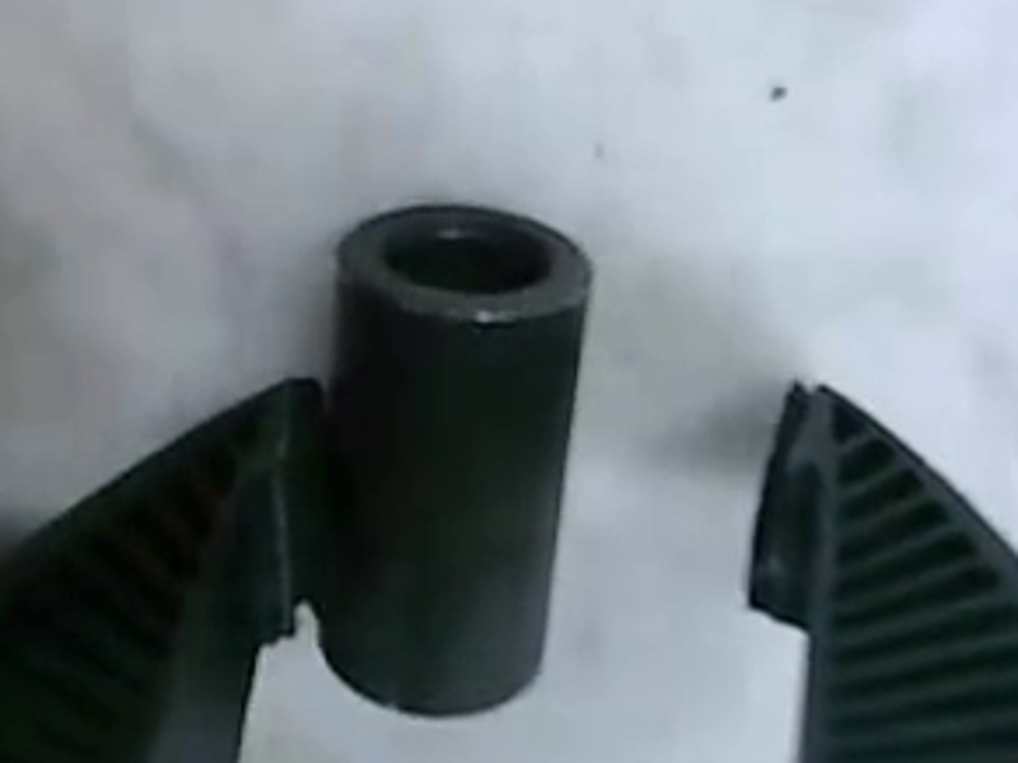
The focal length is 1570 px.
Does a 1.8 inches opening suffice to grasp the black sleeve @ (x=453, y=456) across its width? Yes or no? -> Yes.
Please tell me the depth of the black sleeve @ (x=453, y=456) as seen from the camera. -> Roughly 11.2 centimeters.
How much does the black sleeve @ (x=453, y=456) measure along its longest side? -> Roughly 3.9 centimeters.
